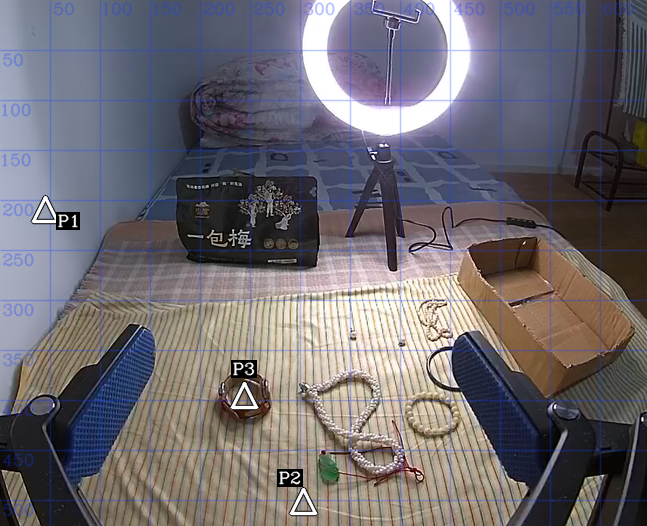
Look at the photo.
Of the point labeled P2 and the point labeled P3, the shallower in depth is the point labeled P2.
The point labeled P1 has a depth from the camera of 43.1 cm.
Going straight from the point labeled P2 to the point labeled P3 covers 14.4 cm.
